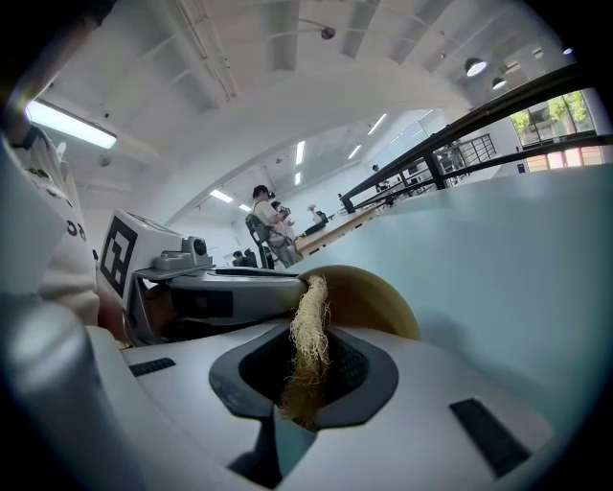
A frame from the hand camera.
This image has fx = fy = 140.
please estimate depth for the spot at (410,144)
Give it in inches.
144 inches
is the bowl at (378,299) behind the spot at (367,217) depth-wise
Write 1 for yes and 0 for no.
0
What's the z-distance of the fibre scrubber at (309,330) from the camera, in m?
0.09 meters
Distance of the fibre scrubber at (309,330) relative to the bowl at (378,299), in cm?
7 centimeters
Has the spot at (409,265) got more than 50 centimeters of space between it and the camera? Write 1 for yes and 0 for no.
0
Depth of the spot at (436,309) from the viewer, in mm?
130 millimeters
